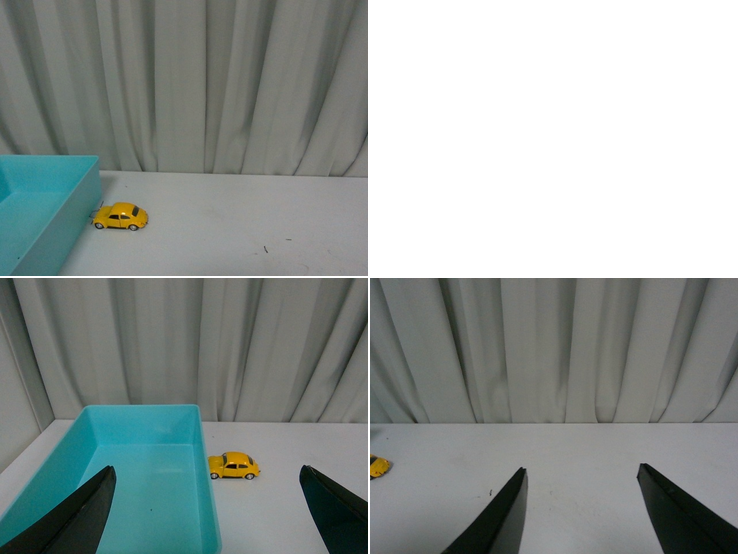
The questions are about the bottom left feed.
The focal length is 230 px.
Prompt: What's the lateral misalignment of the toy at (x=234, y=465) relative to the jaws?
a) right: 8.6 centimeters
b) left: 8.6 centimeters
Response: a

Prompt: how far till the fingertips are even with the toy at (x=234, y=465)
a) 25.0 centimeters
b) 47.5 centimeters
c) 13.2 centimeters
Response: a

